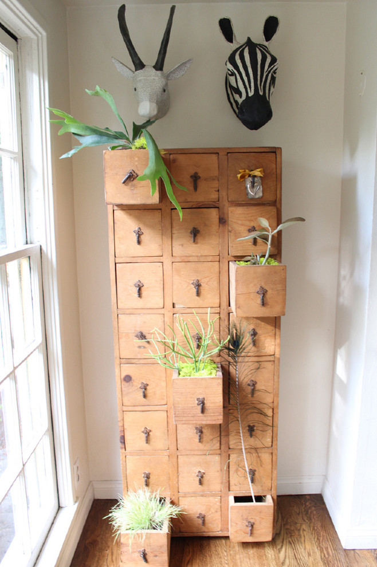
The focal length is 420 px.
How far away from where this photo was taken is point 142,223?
72.4 inches

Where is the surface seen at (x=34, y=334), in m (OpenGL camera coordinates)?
(-0.67, -0.22, -1.82)

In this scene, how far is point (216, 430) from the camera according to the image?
196 cm

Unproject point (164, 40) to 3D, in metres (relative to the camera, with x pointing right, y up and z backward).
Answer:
(-0.10, 1.04, -1.80)

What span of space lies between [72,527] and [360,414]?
1437 mm

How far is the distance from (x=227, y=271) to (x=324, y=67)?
1.13 metres

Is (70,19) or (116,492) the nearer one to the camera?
(70,19)

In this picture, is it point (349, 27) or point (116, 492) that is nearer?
point (349, 27)

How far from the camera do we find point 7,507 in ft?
5.18

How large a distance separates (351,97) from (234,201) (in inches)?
30.9

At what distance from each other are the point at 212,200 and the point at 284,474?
159 cm

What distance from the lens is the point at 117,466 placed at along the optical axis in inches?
92.4

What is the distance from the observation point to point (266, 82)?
181cm

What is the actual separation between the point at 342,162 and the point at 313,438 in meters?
1.50

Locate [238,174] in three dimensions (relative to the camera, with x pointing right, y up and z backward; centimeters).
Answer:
(21, 47, -181)

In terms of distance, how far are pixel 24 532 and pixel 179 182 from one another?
5.14ft

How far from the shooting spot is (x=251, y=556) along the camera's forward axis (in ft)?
6.46

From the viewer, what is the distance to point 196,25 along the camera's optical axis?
2.01 metres

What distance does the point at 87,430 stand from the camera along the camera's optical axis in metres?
2.32

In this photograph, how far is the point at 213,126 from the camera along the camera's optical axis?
6.84 feet

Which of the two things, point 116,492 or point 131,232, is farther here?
point 116,492
